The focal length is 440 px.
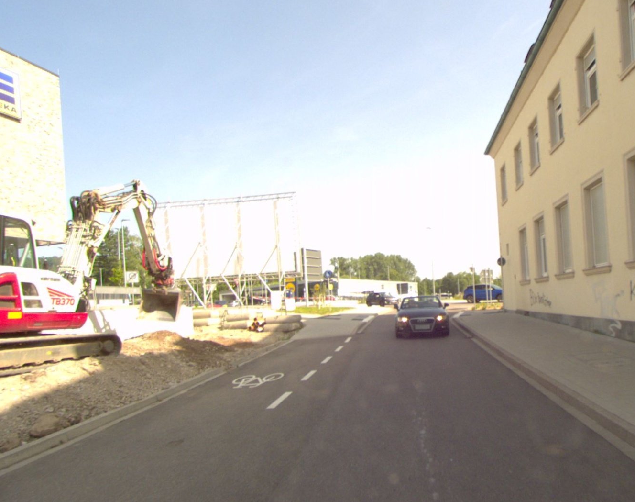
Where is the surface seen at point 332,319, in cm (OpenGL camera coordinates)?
(100, -362, -2275)

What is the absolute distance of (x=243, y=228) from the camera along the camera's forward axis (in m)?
19.6

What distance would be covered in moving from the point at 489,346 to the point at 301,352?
226 inches

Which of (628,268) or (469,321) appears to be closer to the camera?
(628,268)

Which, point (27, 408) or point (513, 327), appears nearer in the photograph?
point (27, 408)

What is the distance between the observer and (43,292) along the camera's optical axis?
25.8 feet

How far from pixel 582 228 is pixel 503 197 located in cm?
1040

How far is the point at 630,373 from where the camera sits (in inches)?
238

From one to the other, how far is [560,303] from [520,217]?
5787 millimetres

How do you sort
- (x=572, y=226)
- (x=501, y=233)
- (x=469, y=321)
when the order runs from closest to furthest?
(x=572, y=226), (x=469, y=321), (x=501, y=233)

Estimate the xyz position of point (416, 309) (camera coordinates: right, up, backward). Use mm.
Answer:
(3839, -2198, -15885)

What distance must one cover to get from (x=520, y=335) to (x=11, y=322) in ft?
36.7

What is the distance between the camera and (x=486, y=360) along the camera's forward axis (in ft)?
30.3

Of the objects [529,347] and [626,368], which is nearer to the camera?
[626,368]

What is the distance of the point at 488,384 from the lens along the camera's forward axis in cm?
699

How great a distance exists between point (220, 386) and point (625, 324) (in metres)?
8.88

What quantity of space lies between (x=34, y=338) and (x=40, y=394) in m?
1.05

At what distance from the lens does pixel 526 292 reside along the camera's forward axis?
1670cm

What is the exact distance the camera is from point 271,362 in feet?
39.8

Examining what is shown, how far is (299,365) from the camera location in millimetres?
11023

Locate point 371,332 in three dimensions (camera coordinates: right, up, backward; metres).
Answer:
(2.28, -3.23, -16.96)

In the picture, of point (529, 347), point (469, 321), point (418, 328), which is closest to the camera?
point (529, 347)

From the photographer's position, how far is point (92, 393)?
7.55 m
